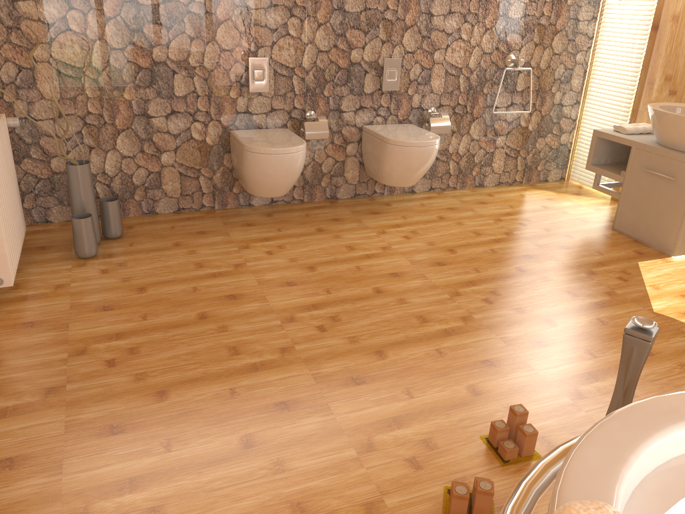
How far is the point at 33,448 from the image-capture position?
1.79 meters

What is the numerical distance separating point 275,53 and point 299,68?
0.17m

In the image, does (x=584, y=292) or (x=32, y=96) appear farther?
(x=32, y=96)

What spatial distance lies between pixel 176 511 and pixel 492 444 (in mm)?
972

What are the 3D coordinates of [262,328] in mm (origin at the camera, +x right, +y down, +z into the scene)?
(-334, 301, 2481)

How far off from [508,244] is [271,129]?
1593 millimetres

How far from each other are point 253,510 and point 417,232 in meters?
2.26

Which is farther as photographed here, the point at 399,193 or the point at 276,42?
the point at 399,193

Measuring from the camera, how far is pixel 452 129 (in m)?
4.19

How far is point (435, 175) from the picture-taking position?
14.1 ft

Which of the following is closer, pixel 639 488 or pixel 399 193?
pixel 639 488

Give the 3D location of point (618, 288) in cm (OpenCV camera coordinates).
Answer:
(139, 16, 299)

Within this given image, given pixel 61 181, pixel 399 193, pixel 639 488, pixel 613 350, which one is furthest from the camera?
pixel 399 193

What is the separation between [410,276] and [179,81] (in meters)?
1.73

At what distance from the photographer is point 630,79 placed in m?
4.13

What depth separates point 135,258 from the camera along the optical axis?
307cm

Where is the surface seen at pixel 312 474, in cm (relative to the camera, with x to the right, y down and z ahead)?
(-9, 64, 174)

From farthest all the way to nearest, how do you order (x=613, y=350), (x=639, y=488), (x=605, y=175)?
(x=605, y=175) → (x=613, y=350) → (x=639, y=488)

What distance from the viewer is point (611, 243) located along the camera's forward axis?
140 inches

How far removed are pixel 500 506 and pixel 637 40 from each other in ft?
11.8

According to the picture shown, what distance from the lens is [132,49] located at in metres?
3.24

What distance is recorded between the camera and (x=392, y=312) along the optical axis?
2.66 m

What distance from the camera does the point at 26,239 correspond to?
3227 millimetres
